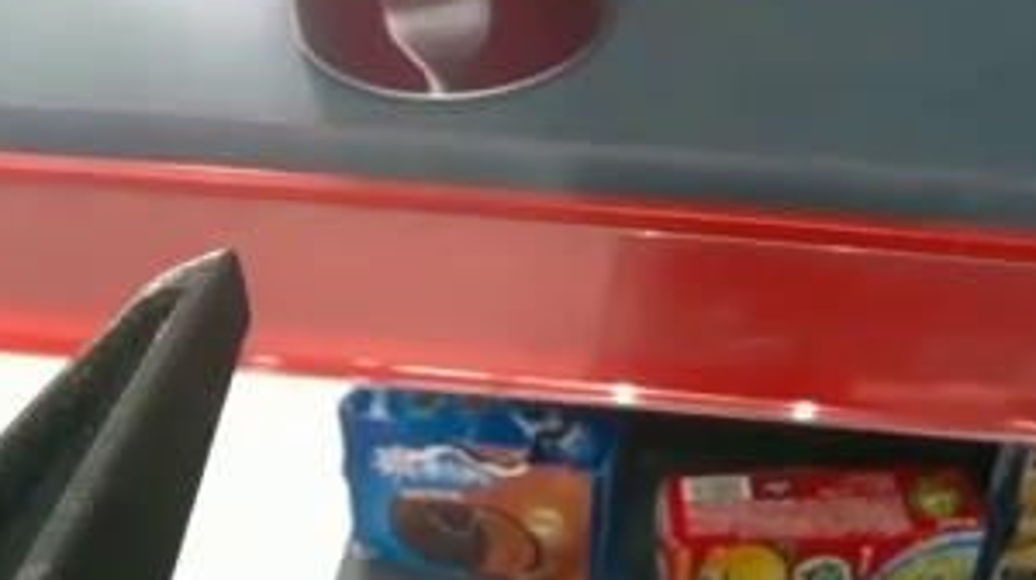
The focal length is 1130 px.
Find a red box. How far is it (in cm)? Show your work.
Location: (809, 554)
Opposite edges: (661, 552), (979, 552)
Apparent size = 979 − 661 = 318 px
Real size ≈ 15.7 cm
Distance = focal length × real size ÷ apparent size = 1130 × 15.7 ÷ 318 = 55.8 cm
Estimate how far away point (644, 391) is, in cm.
22.9
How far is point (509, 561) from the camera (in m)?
0.613
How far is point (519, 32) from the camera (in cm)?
22.4
